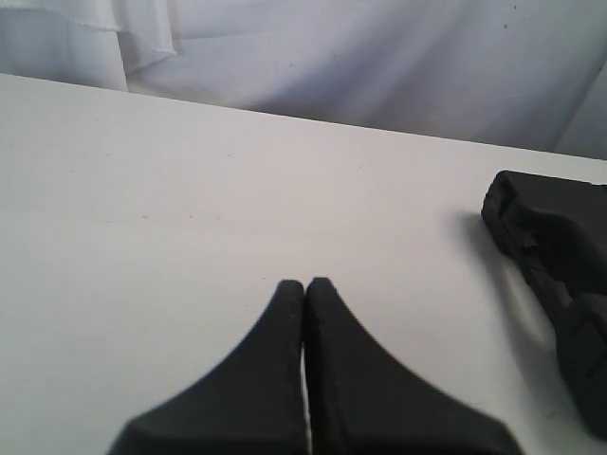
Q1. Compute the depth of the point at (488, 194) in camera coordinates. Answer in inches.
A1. 19.3 in

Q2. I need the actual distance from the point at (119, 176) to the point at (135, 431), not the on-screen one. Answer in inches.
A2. 19.0 in

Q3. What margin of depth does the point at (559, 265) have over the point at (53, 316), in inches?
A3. 2.9 in

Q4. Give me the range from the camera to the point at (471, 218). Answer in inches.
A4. 20.0 in

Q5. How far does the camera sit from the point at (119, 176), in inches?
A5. 19.6 in

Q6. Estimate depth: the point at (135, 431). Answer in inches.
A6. 2.1 in

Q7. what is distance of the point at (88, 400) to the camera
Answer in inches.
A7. 11.3 in

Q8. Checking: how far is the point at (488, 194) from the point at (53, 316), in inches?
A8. 16.3 in

